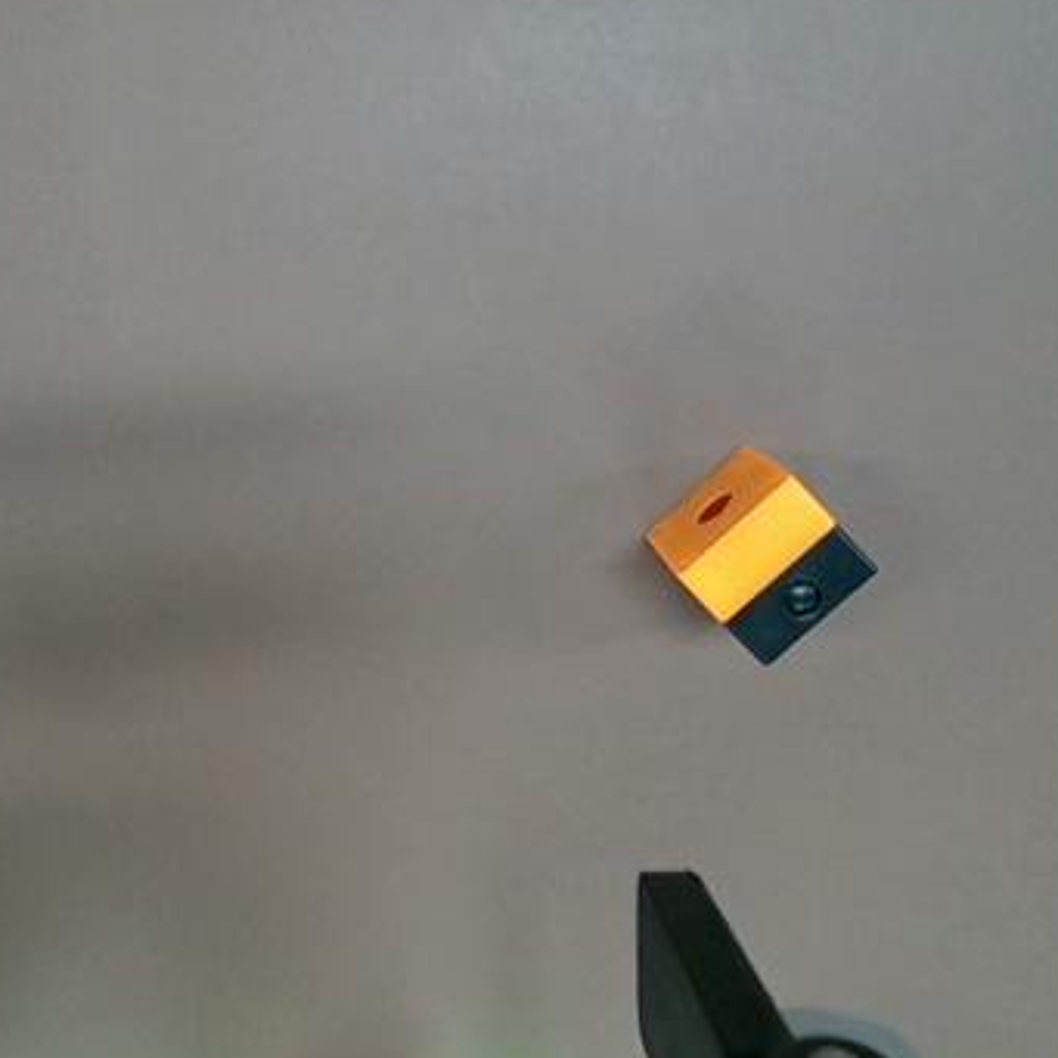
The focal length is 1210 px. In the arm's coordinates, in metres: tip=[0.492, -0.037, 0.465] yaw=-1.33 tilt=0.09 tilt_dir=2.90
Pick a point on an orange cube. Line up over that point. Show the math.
Orange cube: pixel (761, 550)
Spot straight below the gripper: (371, 394)
Offset right in the picture ≈ 0.184 m
Offset up in the picture ≈ -0.065 m
Picture right, in the arm's axes = (cos(yaw), sin(yaw)) = (cos(-1.33), sin(-1.33)) = (0.238, -0.971)
Picture up, in the arm's axes = (-sin(yaw), cos(yaw)) = (0.971, 0.238)
Move = offset right × picture right + offset up × picture up = 0.184 × (0.238, -0.971) + (-0.065) × (0.971, 0.238) = (-0.019, -0.194) m
Goal = tip + move = (0.492, -0.037) + (-0.019, -0.194) = (0.473, -0.231) m
Length of the move = √((-0.019)² + (-0.194)²) = 0.195 m
Lined up already (within 0.02 m)? 0.195 ≥ 0.02, so no
